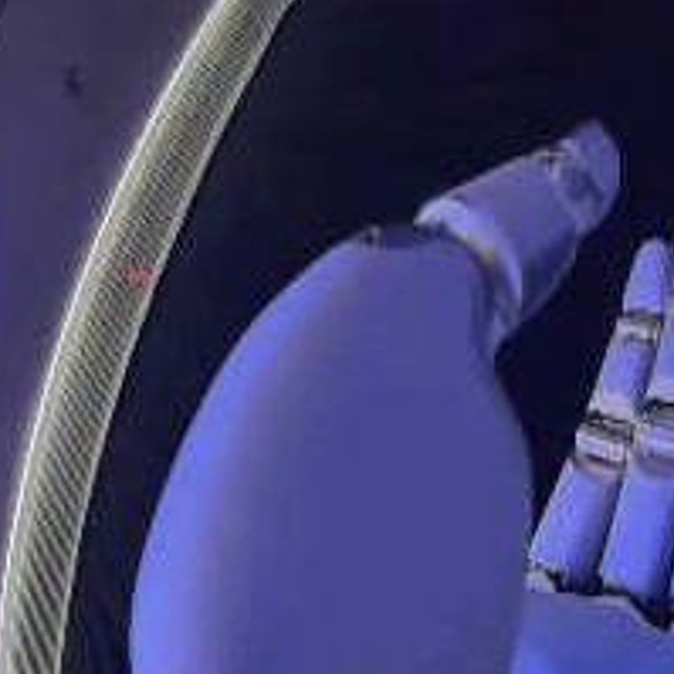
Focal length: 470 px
Q1. Tell me by how much the point at column 282, row 191 is farther from the camera than the point at column 560, row 96. Tell me briefly.
A1. by 1.4 feet

Q2. Tell me by how much the point at column 215, row 18 is farther from the camera than the point at column 624, row 62. Tell me briefly.
A2. by 2.7 feet

Q3. What is the distance between the camera and the point at column 157, row 123? Tell me briefly.
A3. About 4.5 feet.

Q4. How far off is the point at column 171, row 262 from whoever took this picture? Tell me briefly.
A4. Maybe 4.5 feet.

